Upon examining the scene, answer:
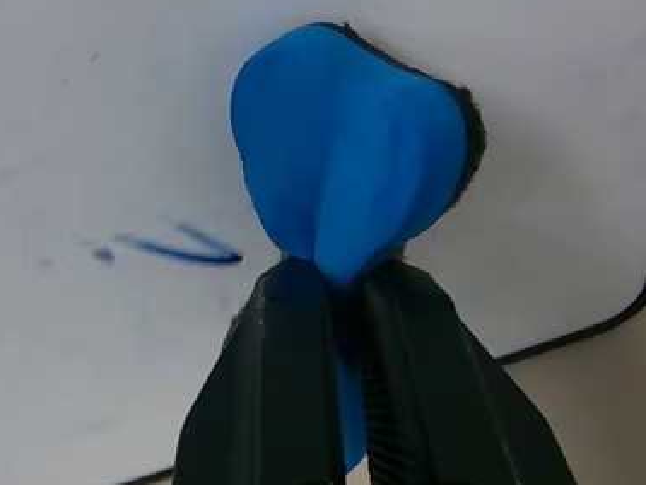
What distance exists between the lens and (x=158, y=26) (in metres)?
0.088

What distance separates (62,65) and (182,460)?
5.5 cm

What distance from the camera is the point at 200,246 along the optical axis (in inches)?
4.54

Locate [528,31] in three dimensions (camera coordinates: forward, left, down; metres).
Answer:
(0.101, -0.030, -0.031)

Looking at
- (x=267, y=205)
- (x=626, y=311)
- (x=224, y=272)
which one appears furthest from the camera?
(x=626, y=311)

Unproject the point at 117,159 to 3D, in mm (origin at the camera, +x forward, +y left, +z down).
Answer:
(100, 31, -13)

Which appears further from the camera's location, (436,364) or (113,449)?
(113,449)

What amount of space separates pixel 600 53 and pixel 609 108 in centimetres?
1.1

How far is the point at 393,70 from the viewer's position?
83 millimetres

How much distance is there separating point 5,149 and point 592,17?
8.9cm

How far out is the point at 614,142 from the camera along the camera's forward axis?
119 millimetres

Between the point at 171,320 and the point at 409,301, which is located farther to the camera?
the point at 171,320

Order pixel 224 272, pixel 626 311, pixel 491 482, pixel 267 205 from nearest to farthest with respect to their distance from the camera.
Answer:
pixel 491 482 < pixel 267 205 < pixel 224 272 < pixel 626 311

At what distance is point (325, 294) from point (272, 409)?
0.059 feet

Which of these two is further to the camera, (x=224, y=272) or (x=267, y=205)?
(x=224, y=272)

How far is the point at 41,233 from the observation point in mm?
105

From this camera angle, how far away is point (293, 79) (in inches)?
3.44

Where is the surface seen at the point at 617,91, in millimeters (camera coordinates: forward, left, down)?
(113, -48, -25)

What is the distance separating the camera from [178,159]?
10.3 cm

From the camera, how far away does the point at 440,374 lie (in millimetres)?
72

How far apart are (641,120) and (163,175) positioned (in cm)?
8.1

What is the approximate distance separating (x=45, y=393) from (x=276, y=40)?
0.270 ft

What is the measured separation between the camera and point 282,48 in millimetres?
91
